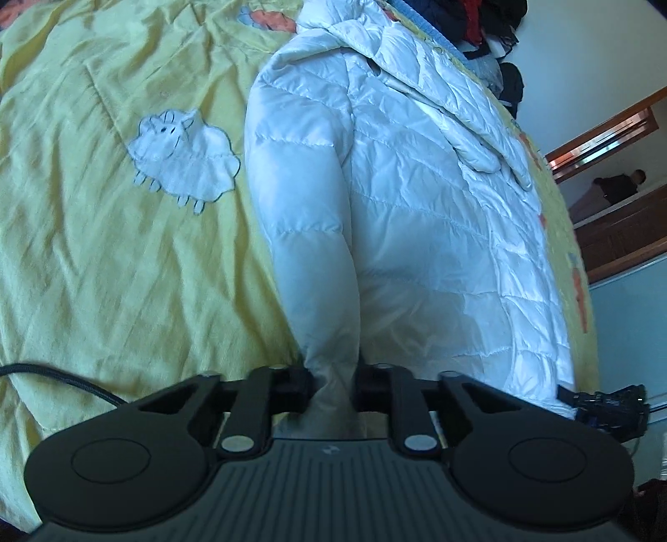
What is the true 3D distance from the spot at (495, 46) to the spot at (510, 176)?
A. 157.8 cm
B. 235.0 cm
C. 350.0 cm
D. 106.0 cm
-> A
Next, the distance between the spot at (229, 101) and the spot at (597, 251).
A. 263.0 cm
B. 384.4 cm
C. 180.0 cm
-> A
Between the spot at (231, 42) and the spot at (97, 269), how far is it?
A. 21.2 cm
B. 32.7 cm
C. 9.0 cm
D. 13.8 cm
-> A
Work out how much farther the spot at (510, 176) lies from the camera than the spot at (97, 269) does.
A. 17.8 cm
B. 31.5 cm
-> B
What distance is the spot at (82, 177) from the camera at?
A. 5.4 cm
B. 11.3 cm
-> B
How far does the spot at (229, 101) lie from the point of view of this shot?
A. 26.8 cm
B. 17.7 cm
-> B
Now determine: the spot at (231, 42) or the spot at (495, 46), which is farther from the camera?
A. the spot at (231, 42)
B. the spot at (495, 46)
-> B
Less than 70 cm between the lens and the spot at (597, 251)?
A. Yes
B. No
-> B
